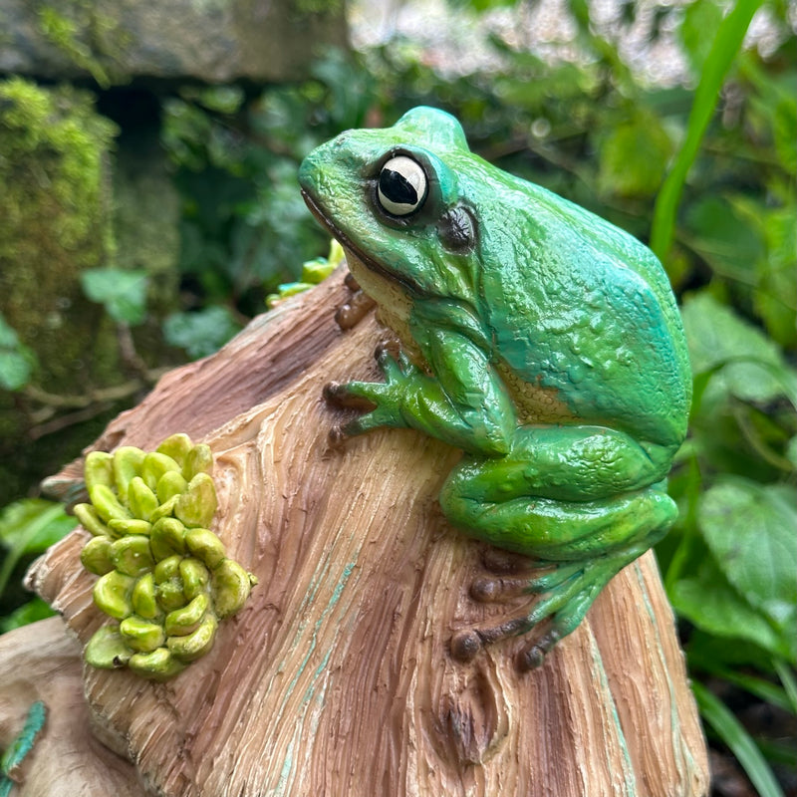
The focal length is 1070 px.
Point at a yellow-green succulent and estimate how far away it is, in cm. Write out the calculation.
Position in the image: (156, 558)
Endpoints: (150, 452), (164, 679)
Size in the image = √((164 - 150)² + (679 - 452)²) = 227 px
Actual size ≈ 5.0 cm
Depth = focal length · actual size / size in the image = 1070 · 5.0 / 227 = 23.6 cm
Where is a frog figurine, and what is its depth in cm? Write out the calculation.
Position in the image: (514, 359)
Endpoints: (398, 124), (614, 574)
Size in the image = √((614 - 398)² + (574 - 124)²) = 499 px
Actual size ≈ 11.3 cm
Depth = focal length · actual size / size in the image = 1070 · 11.3 / 499 = 24.2 cm
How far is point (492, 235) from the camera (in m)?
0.244
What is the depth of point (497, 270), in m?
0.243
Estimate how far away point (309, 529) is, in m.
0.255
